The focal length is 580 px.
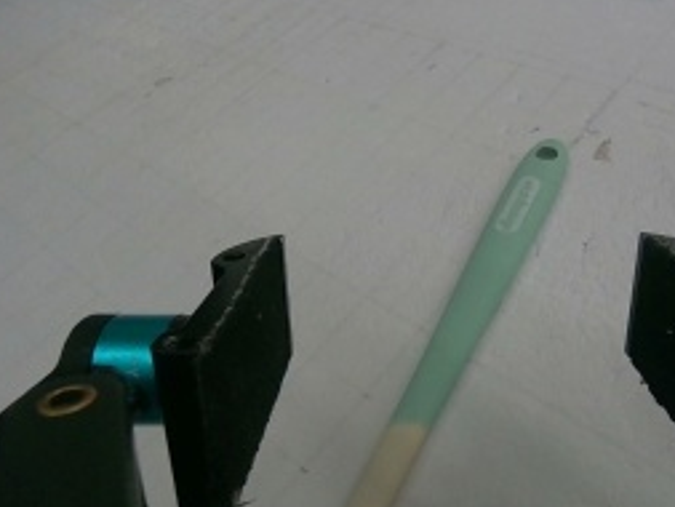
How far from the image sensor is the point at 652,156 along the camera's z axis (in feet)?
0.586

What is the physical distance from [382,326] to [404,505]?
1.96 inches

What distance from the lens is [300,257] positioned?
0.190 m

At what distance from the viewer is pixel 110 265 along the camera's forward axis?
0.688 ft

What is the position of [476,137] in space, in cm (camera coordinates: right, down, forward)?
(5.0, -4.2, 20.5)

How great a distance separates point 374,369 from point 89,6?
0.309 m

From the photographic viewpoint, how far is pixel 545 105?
0.207m

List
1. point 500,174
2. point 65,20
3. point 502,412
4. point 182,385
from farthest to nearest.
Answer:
point 65,20
point 500,174
point 502,412
point 182,385

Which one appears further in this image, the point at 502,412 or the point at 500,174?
the point at 500,174

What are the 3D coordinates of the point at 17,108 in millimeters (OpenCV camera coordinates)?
(-154, -70, 297)

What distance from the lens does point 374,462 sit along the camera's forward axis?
13.9 centimetres

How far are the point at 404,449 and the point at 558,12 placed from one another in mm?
203

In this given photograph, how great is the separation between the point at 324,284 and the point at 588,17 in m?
0.166

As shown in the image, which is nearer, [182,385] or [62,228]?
[182,385]

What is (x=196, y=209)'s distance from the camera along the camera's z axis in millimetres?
218

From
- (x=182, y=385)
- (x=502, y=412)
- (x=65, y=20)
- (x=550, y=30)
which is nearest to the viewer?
(x=182, y=385)

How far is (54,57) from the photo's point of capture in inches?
12.71

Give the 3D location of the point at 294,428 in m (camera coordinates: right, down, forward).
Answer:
(-0.011, 0.045, 0.152)

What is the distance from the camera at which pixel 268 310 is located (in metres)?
0.093

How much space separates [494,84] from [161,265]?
141mm

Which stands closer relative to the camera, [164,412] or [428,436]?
[164,412]

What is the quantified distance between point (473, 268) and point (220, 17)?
218 millimetres

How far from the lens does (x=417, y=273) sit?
174 mm
